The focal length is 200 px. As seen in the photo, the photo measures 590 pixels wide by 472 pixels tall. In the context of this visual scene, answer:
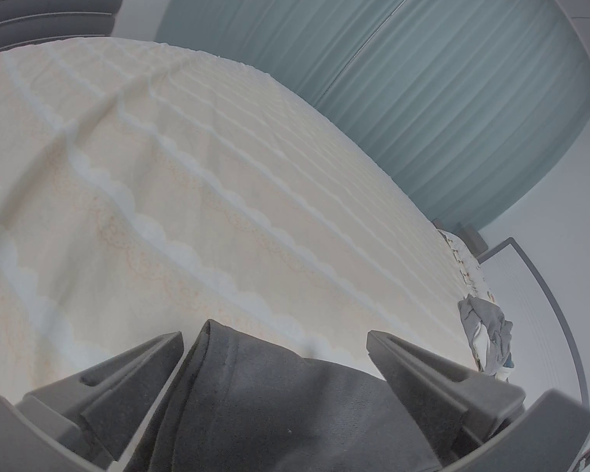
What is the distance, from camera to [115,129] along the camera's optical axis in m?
0.121

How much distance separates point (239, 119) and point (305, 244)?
0.770 ft

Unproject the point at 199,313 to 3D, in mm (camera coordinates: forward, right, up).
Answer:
(101, -53, -44)

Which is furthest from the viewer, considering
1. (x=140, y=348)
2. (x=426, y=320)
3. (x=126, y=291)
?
(x=426, y=320)

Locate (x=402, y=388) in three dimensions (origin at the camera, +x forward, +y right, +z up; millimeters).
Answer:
(62, 43, -58)

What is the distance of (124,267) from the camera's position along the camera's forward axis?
8.6cm

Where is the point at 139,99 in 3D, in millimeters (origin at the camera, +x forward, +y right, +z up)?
(161, -174, 159)

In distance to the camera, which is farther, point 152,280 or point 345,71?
point 345,71

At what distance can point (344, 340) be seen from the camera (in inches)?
6.17

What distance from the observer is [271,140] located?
31.0 centimetres

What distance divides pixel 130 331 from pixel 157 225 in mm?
68

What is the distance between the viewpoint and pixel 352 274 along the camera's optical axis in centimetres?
22.5

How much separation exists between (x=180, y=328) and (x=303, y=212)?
17.7cm

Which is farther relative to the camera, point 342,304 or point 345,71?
point 345,71

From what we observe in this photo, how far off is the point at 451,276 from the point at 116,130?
3.240 feet

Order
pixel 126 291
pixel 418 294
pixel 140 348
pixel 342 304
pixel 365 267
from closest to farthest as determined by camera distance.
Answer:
pixel 140 348, pixel 126 291, pixel 342 304, pixel 365 267, pixel 418 294

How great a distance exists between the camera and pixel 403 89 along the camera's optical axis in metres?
1.089

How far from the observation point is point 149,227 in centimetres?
10.8

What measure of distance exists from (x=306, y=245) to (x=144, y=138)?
0.184m

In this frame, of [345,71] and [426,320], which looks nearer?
[426,320]

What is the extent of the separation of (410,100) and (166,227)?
161.4 cm

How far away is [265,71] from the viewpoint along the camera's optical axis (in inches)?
47.19

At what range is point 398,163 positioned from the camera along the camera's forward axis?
4.513 feet
